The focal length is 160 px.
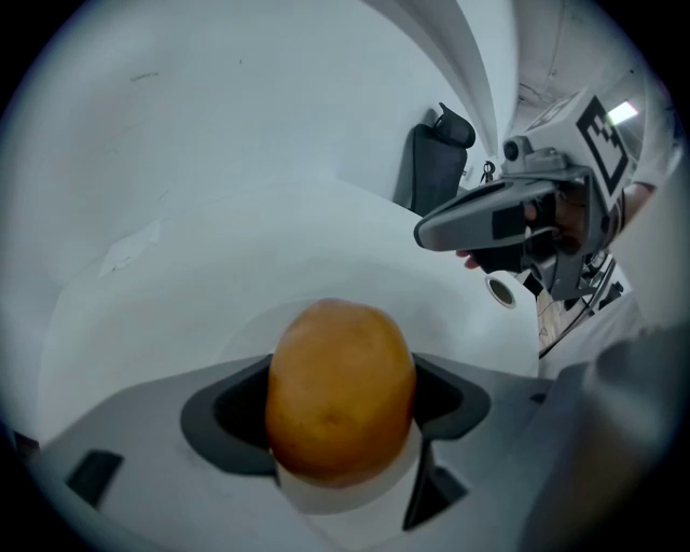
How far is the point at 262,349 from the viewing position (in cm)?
12.0

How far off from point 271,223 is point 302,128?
0.279 meters

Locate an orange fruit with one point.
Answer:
(340,389)

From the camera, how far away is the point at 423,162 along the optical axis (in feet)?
2.011

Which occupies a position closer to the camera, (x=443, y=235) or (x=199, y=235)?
(x=443, y=235)

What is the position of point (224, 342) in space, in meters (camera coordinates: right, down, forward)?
(-0.103, 0.057, 0.116)

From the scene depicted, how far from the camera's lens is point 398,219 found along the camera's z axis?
0.317m

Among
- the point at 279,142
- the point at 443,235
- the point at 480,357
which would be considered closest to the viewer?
the point at 443,235

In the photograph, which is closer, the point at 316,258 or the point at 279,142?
the point at 316,258

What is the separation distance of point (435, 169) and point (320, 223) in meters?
0.777

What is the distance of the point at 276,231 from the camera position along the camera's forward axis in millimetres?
230

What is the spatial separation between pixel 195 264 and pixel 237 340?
0.124m

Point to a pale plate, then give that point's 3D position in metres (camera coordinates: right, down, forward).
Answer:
[243, 329], at (-0.091, 0.048, 0.128)

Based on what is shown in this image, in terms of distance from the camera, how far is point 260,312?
142mm

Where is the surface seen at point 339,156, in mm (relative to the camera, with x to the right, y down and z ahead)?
(-16, -359, 426)

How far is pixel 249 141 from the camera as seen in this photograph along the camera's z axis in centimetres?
25.5

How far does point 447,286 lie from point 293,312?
20.7 cm

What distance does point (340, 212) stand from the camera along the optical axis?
11.76 inches

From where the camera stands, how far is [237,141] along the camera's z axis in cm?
23.9
